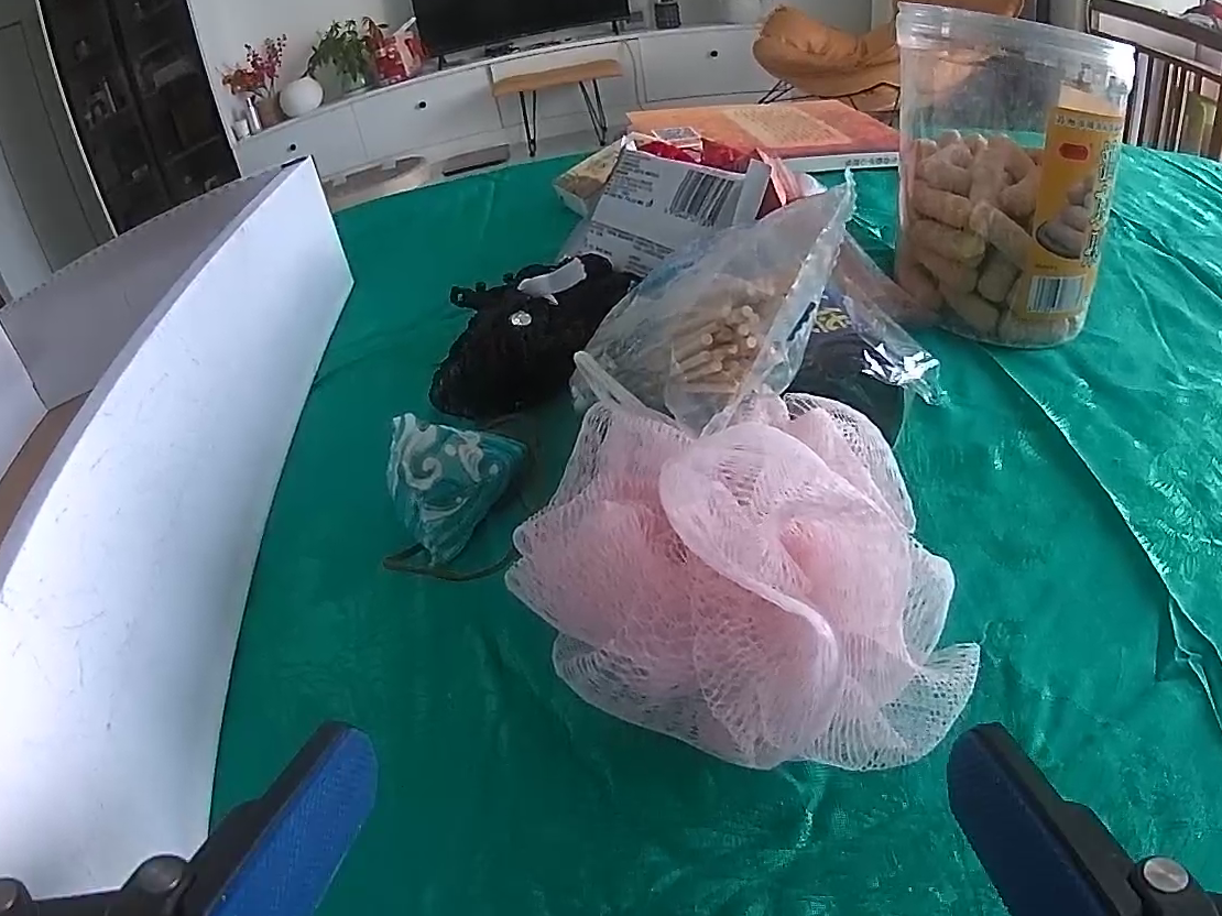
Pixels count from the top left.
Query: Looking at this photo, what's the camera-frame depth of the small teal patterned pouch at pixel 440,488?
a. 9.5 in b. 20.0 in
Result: a
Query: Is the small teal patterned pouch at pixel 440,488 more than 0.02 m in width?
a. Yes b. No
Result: a
